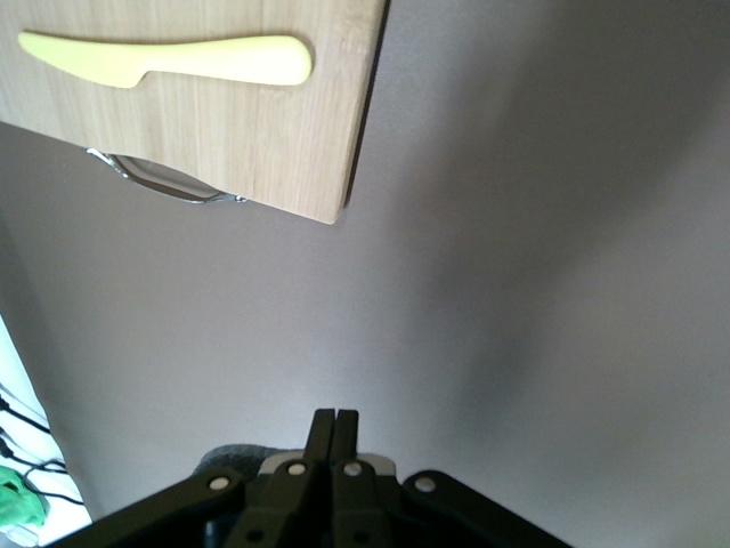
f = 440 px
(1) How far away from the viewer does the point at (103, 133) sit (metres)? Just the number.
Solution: 0.271
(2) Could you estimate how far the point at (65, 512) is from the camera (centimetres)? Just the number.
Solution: 80.7
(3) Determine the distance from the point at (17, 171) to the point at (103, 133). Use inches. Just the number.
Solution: 4.5
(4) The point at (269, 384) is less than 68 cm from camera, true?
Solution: Yes.
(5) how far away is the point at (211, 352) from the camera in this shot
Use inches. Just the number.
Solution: 15.7
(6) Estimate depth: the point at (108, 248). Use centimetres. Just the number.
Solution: 35.2
